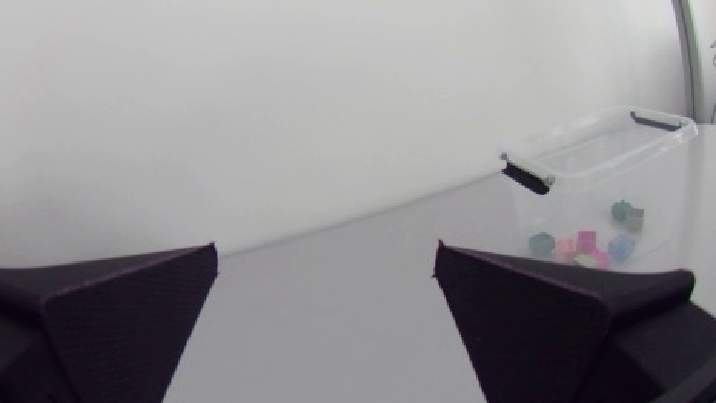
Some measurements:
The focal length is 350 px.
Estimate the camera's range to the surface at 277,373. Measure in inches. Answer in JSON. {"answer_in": 16.0}
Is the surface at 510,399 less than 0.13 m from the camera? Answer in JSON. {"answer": true}
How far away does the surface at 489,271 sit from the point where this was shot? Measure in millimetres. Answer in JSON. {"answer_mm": 76}
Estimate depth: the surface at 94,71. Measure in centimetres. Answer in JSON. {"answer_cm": 58.9}
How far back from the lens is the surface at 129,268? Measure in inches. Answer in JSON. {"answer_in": 2.4}
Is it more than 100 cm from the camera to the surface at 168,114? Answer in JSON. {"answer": false}
